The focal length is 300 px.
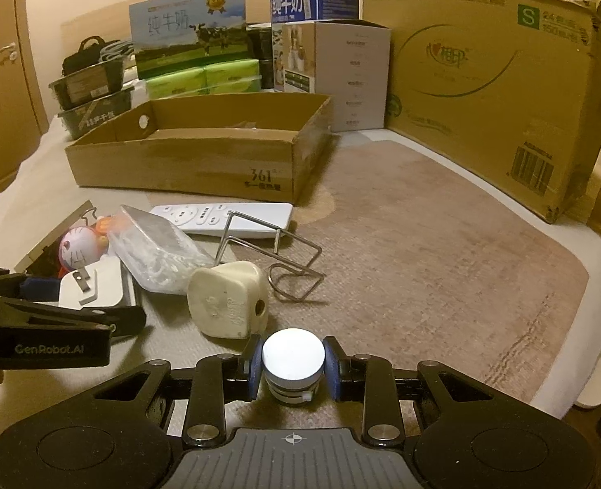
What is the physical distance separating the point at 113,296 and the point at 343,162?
0.31m

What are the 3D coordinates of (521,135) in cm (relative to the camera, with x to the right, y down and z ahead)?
(26.7, -13.8, 28.9)

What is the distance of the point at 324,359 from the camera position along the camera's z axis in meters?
0.12

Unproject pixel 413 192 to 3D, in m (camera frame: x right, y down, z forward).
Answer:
(0.127, -0.059, 0.328)

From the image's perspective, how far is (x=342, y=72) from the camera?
0.41m

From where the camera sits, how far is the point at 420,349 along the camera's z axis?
0.18m

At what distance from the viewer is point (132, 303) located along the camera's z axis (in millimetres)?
185

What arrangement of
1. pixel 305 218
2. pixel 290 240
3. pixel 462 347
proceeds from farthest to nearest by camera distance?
pixel 305 218
pixel 290 240
pixel 462 347

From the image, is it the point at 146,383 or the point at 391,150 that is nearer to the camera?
the point at 146,383

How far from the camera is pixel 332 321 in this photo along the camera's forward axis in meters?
0.20

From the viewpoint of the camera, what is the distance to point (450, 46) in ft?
1.05

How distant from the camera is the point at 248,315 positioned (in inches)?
6.55

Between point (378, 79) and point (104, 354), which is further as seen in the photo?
point (378, 79)

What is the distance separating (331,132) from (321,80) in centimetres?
8.6

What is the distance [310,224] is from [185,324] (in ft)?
0.46

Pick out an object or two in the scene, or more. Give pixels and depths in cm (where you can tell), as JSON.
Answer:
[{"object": "white lid", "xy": [293, 353], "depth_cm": 12.6}, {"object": "cream plug", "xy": [227, 301], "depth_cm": 17.0}, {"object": "wire rack", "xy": [277, 256]}]

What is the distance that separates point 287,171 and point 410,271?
0.14m

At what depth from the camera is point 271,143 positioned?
0.27 metres
